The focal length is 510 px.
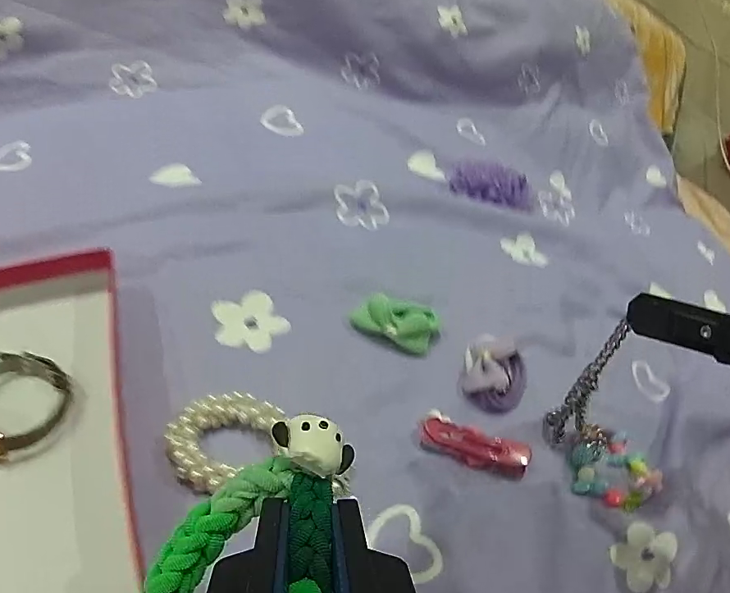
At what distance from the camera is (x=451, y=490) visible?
0.753 feet

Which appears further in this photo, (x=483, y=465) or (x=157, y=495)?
(x=483, y=465)

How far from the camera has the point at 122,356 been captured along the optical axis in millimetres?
244

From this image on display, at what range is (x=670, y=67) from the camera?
3.285ft

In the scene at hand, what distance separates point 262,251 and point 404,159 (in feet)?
0.74

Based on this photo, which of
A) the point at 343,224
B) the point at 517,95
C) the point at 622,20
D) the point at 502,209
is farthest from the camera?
the point at 622,20

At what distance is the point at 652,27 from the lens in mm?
918

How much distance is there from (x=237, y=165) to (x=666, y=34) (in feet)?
3.78

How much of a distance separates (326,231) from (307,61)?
26.6 centimetres

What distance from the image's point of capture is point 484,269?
0.38 metres

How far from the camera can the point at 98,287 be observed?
27.1 cm

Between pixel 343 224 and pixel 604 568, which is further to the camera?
pixel 343 224

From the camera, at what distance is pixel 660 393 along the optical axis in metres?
0.33

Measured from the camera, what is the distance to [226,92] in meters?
0.46

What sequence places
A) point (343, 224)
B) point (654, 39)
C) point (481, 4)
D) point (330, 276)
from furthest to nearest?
point (654, 39) → point (481, 4) → point (343, 224) → point (330, 276)

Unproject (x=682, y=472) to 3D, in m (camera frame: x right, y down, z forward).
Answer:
(0.197, 0.095, 0.251)

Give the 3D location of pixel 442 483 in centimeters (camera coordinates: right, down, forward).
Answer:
(3.9, 8.9, 23.2)

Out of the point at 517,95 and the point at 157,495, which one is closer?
the point at 157,495

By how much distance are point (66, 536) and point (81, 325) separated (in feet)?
0.42

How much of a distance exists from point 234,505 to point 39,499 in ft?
0.43

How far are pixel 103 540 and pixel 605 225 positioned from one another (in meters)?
0.65

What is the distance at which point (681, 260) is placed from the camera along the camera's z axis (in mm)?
614

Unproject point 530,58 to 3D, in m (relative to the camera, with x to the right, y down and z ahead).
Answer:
(0.229, -0.330, 0.614)
